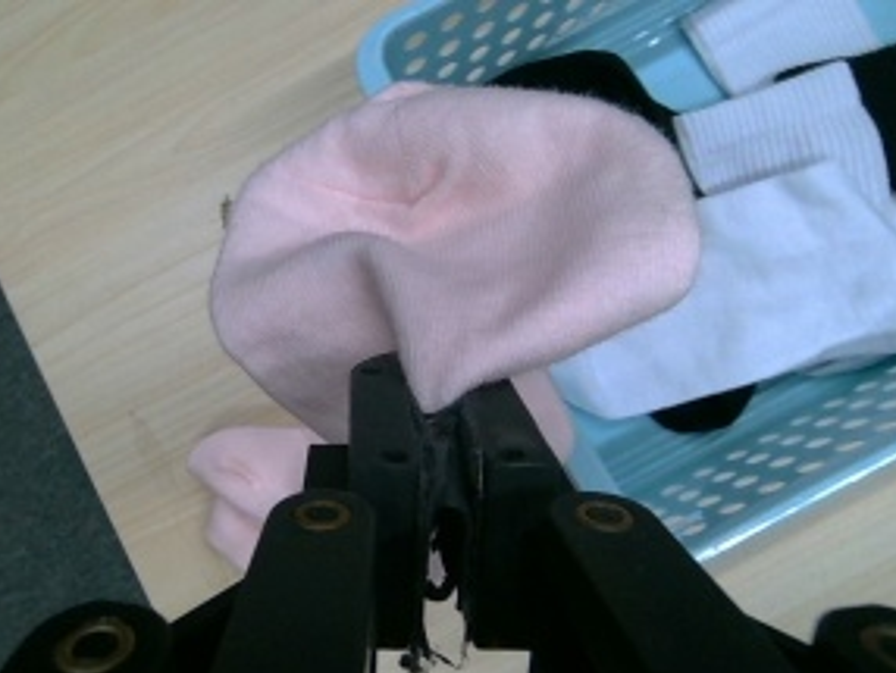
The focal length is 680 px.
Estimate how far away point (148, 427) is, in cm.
31.3
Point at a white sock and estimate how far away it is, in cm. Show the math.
Location: (819, 289)
Edge pixels: (739, 188), (780, 374)
Size in the image = √((780 - 739)² + (374 - 188)²) = 190 px
Real size ≈ 7.9 cm
Distance from the camera = focal length × real size / size in the image = 680 × 7.9 / 190 = 28.3 cm
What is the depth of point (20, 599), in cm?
93.6
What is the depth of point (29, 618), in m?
0.934
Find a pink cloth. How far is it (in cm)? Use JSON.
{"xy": [468, 233], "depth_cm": 11.4}
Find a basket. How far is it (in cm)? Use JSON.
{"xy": [825, 427], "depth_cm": 25.8}
